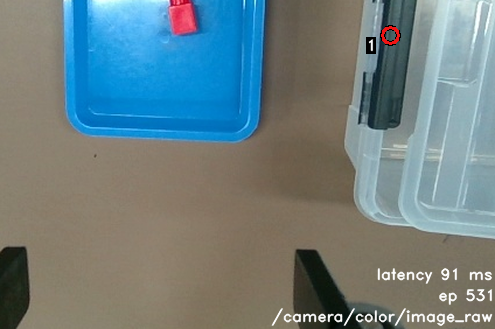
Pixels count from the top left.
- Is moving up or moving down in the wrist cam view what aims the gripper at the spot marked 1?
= up
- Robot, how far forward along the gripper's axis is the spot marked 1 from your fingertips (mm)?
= 279
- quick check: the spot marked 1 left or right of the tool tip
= right
